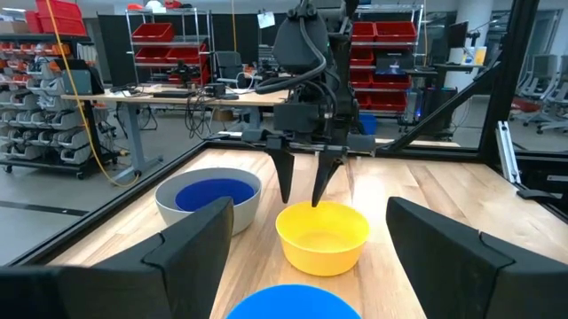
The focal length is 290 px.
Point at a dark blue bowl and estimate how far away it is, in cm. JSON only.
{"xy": [198, 194], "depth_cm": 47.1}
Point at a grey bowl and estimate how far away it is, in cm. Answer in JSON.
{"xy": [170, 187], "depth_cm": 45.5}
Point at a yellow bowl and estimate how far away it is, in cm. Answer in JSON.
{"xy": [324, 230], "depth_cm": 41.4}
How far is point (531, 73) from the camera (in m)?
4.29
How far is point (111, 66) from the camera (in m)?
4.12
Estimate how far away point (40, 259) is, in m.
0.35
